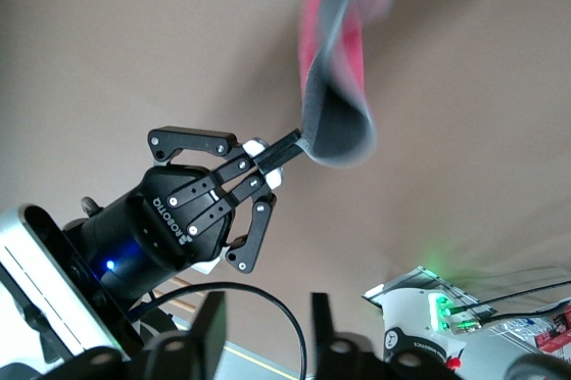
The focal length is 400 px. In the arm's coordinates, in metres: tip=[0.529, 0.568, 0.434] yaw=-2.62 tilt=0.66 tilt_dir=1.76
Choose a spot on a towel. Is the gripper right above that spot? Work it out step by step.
Towel: pixel (339, 79)
Going straight down, the gripper lands at: (338, 90)
Gap right in the picture ≈ 0.000 m
Gap up in the picture ≈ 0.007 m
Picture right, in the arm's axes = (cos(yaw), sin(yaw)) = (cos(-2.62), sin(-2.62)) = (-0.867, -0.498)
Picture up, in the arm's axes = (-sin(yaw), cos(yaw)) = (0.498, -0.867)
Move = gap right · picture right + gap up · picture up = 0.000 · (-0.867, -0.498) + 0.007 · (0.498, -0.867) = (0.003, -0.006) m
Goal = tip + move = (0.529, 0.568) + (0.003, -0.006) = (0.532, 0.562) m
Length of the move = √(0.003² + (-0.006)²) = 0.007 m
Lined up (within 0.02 m)? 0.007 < 0.02, so yes
